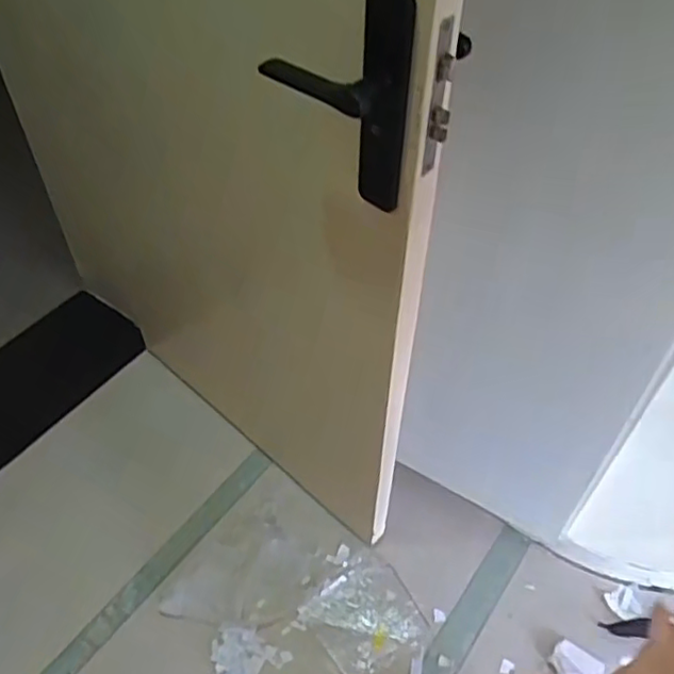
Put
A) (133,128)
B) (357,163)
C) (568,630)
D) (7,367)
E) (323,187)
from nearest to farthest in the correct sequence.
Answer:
(357,163) → (323,187) → (133,128) → (568,630) → (7,367)

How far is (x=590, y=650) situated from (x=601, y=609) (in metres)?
0.08

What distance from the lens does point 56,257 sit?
207.2cm

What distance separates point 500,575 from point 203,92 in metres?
1.02

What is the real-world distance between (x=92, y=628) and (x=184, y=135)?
909mm

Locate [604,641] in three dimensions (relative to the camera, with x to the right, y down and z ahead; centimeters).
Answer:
(48.6, 55.3, 121.5)

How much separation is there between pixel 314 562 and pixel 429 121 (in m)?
0.94

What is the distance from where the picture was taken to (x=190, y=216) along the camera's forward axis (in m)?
1.05

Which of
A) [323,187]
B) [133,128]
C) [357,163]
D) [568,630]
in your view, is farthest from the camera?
[568,630]

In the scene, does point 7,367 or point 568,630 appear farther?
point 7,367

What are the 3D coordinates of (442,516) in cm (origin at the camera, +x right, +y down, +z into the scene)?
(21.2, 36.1, 134.9)

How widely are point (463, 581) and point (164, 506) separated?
2.038 feet

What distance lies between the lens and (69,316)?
171.8 cm

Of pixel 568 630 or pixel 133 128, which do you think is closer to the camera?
pixel 133 128

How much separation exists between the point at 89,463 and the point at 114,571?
217mm

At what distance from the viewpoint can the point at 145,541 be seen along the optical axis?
1375 mm

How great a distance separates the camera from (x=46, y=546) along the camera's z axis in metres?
1.32

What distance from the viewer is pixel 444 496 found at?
135.9cm

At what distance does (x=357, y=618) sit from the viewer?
1.25m

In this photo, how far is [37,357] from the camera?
59.75 inches

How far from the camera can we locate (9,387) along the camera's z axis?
4.928 ft

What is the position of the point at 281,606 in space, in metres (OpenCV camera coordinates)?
(-0.102, 0.498, 1.255)

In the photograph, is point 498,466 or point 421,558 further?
point 421,558
